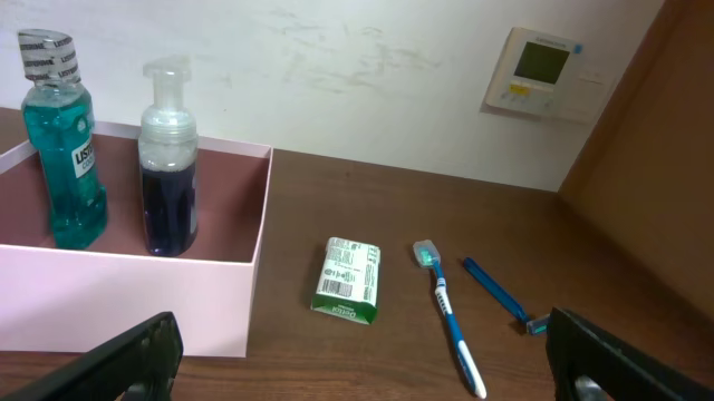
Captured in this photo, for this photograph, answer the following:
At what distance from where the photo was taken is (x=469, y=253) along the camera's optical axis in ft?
1.519

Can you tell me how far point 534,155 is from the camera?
0.678m

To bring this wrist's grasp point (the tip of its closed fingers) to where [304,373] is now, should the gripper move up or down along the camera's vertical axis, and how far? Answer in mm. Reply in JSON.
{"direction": "down", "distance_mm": 95}

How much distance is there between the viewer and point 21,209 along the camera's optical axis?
0.290m

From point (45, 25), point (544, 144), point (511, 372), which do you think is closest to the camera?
point (511, 372)

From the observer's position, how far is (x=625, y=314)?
42.1 cm

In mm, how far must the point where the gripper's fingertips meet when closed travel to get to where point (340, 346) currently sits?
220

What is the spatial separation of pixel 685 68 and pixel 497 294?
0.471m

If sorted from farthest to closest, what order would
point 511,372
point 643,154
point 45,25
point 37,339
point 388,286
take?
point 643,154 > point 45,25 > point 388,286 > point 511,372 > point 37,339

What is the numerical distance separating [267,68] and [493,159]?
0.431m

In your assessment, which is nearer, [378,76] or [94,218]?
[94,218]

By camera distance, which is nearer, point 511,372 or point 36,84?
point 36,84

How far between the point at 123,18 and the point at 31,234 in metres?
0.338

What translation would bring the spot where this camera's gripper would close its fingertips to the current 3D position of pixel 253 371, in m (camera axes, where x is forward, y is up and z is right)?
(0.167, -0.091, -0.072)

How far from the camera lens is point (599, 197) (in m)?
0.642

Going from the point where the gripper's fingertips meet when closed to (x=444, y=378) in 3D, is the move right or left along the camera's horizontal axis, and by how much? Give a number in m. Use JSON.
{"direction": "right", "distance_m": 0.074}

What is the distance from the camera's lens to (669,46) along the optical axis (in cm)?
55.9

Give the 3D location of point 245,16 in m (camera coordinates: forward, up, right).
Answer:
(0.509, 0.260, -0.152)

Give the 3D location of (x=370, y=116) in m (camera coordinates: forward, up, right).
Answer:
(0.606, 0.139, 0.029)

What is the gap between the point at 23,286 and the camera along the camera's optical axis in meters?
0.204

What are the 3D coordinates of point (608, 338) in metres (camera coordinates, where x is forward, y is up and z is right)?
(0.075, -0.029, 0.053)

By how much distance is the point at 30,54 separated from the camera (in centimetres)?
25.4

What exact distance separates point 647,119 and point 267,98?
0.611 metres

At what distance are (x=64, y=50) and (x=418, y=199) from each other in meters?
0.448

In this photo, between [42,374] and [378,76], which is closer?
[42,374]

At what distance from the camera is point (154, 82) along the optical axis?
0.286 m

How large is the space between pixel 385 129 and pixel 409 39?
0.481 ft
